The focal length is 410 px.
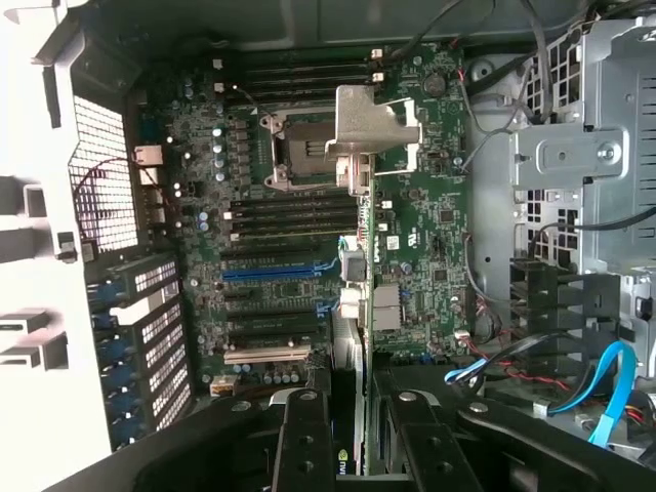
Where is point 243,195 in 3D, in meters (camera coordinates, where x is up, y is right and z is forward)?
(0.054, -0.080, 0.389)

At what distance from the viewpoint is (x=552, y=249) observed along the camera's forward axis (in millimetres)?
362

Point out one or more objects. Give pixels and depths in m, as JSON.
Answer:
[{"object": "open CPU socket", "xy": [355, 138], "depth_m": 0.120}]

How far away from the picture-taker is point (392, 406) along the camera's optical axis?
103mm

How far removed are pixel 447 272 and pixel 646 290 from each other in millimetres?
158

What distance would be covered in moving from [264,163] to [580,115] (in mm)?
267

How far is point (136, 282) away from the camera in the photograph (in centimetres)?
30.5

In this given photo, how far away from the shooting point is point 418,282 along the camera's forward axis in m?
0.40

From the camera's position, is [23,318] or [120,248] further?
[23,318]

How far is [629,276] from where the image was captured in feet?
0.88

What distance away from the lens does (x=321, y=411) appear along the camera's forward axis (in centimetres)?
9.7

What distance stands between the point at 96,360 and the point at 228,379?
166mm

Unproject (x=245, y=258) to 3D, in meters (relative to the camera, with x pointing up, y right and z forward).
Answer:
(-0.008, -0.079, 0.394)

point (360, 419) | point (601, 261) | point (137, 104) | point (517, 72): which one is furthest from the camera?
point (517, 72)

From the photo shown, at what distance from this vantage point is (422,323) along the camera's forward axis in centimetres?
40.9

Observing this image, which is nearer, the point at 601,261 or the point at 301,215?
the point at 601,261

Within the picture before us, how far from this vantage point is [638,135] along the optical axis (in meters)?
0.31

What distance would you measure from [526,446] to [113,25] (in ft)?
1.08
